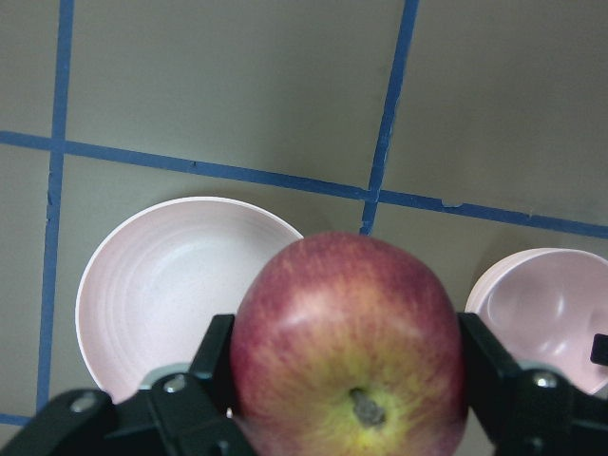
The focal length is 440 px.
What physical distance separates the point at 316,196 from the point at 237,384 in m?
0.227

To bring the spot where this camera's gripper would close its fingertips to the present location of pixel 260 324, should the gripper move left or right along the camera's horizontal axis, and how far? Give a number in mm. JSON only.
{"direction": "left", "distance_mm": 26}

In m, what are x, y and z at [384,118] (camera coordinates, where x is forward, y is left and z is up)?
(0.332, -0.054, 0.081)

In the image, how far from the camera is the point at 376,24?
318 mm

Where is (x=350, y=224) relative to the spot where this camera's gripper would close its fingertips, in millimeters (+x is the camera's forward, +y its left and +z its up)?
(187, -18, 40)

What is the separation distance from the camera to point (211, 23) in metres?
0.316

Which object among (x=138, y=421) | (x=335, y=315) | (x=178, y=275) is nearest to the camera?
(x=138, y=421)

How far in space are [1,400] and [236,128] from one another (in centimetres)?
30.1

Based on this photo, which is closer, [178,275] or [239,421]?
[239,421]

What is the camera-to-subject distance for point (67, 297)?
1.159 ft

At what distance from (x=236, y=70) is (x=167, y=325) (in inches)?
7.99

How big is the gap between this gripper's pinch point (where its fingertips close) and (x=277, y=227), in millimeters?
171

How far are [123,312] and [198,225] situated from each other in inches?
3.62

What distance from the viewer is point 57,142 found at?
32.9 centimetres

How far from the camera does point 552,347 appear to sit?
35.9 cm

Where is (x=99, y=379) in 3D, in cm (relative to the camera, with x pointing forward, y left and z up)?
(33.6, 16.1, -11.6)

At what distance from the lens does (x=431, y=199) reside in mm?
345

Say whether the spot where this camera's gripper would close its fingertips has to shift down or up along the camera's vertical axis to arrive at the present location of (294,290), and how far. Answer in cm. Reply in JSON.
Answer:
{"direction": "up", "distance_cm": 2.1}

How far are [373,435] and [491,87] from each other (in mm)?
287

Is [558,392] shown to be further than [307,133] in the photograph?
No

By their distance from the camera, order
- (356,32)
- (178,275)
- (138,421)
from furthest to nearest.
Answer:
(178,275) → (356,32) → (138,421)

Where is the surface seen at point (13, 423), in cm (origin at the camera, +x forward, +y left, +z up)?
(37.5, 25.3, -16.7)

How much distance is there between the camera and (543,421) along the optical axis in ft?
0.290

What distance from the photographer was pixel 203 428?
83mm

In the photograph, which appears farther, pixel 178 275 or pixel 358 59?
pixel 178 275

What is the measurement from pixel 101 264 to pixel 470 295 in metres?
0.276

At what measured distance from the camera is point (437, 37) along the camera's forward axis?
1.054ft
